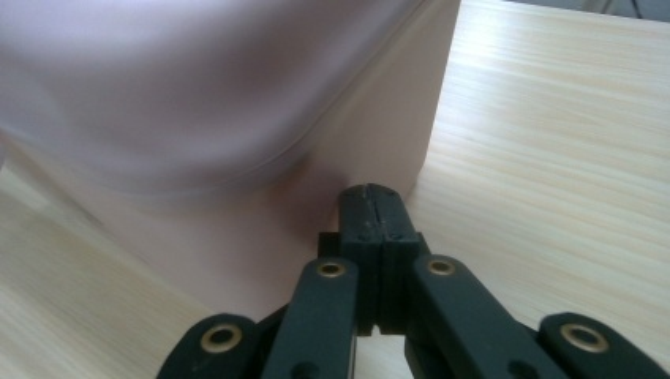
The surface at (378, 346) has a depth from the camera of 154 mm.
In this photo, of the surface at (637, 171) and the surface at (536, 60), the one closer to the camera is the surface at (637, 171).
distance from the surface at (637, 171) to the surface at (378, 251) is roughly 195 mm
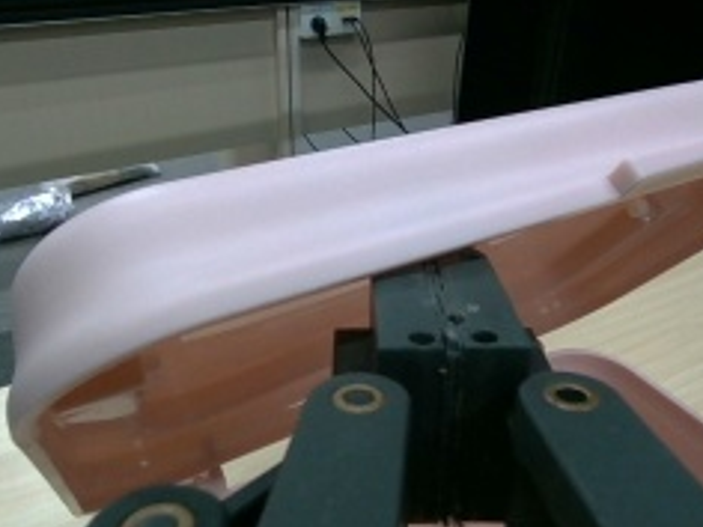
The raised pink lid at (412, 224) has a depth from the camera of 98 mm.
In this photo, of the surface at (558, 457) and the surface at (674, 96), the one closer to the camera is the surface at (558, 457).
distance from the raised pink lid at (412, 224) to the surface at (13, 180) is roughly 1559 mm
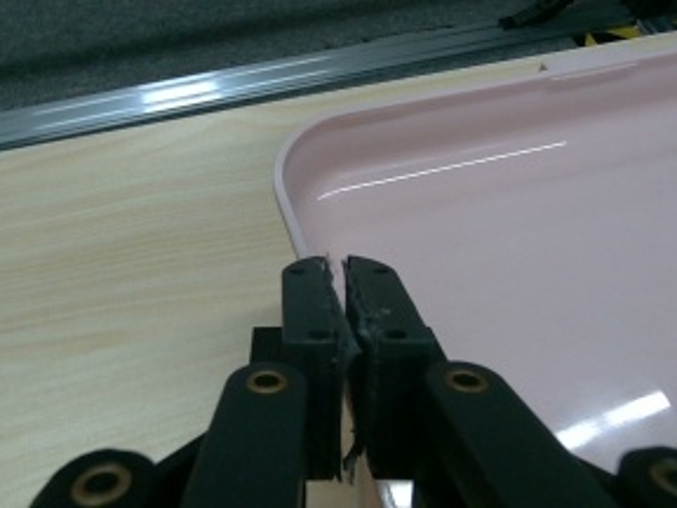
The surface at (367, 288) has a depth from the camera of 95 mm.
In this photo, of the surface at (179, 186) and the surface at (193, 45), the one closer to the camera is the surface at (179, 186).
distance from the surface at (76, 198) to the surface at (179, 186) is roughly 50 mm
